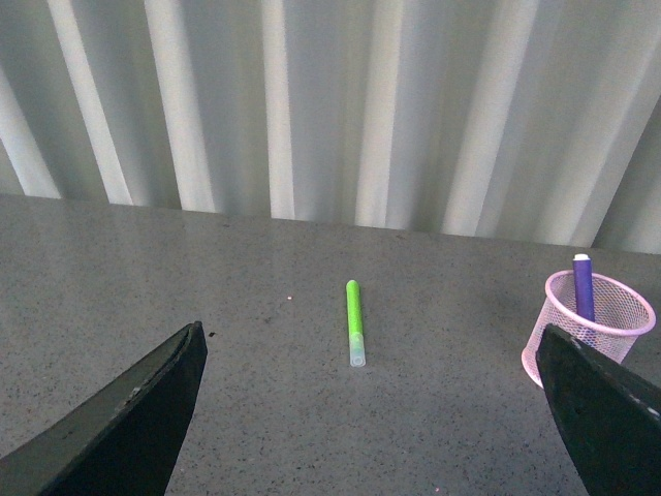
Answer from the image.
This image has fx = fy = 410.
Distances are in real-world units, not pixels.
how far away is the point at [377, 290] from the point at [10, 188]
A rough figure will do.
700 millimeters
Determine whether the point at [128, 150] or the point at [327, 384] is closer to the camera.
The point at [327, 384]
distance from camera to the point at [377, 290]? A rough figure will do.
538 millimeters
Work out how far the point at [10, 188] is from the camera's viewpoint. A rough figure will do.
747 millimeters
